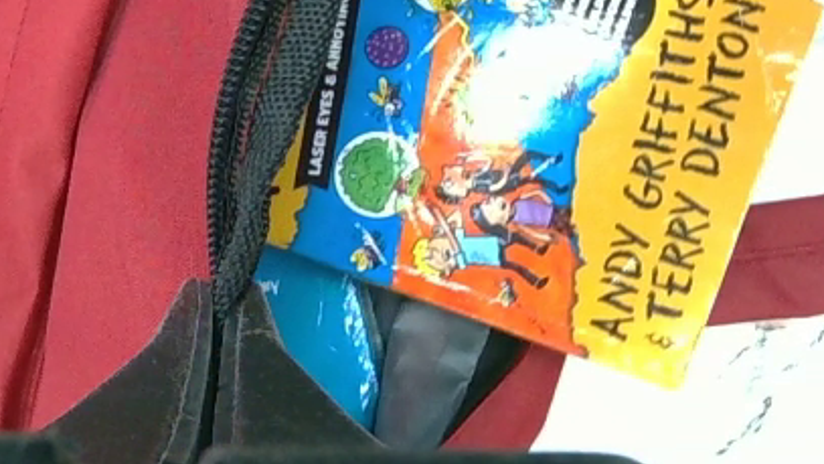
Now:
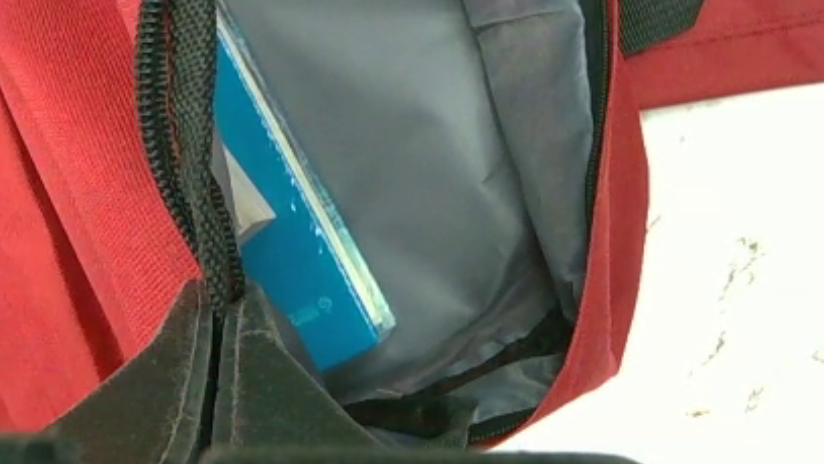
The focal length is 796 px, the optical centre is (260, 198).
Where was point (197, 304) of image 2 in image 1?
on the gripper
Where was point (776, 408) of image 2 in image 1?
out of view
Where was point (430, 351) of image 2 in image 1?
hidden
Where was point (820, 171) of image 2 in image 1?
out of view
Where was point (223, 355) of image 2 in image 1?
on the gripper
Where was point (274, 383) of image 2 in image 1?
on the gripper
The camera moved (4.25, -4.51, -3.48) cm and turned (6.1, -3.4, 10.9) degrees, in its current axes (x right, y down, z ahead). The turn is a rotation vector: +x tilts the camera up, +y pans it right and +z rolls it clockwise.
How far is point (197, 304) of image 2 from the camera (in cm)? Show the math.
Same point in image 1: it moves with the camera, so can't triangulate
Depth ≈ 12.8 cm
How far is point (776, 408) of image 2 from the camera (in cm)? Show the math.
Same point in image 1: out of view, so can't triangulate
Depth ≈ 30.4 cm
